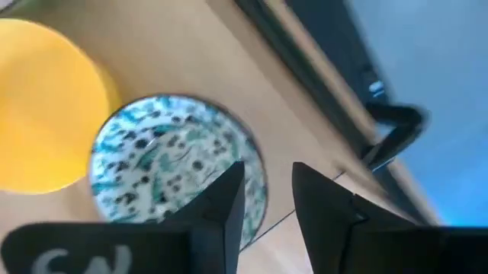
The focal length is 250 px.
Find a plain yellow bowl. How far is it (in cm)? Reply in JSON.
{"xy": [58, 103], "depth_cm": 21.3}
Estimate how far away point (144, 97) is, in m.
0.190
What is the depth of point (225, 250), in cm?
6.5
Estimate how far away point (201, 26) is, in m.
0.208
